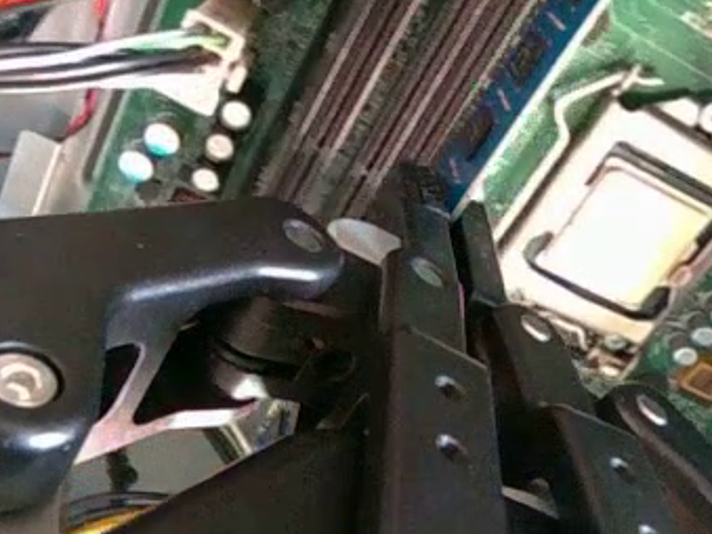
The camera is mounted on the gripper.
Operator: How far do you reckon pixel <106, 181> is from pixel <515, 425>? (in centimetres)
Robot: 13.2
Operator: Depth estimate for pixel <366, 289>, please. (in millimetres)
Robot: 125
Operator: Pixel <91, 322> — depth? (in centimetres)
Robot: 8.3
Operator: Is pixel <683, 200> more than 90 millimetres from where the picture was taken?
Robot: yes
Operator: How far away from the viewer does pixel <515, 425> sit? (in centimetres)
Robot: 11.0
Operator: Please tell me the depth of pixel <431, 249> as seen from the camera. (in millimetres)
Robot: 136
